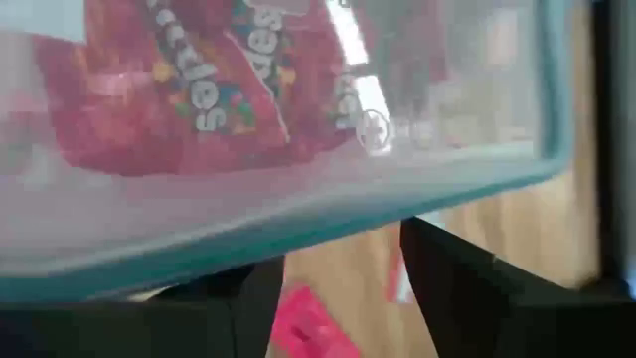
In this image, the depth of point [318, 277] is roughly 0.262m.
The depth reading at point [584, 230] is 0.382m.
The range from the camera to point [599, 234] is 0.394m.
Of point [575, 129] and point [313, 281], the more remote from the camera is point [575, 129].
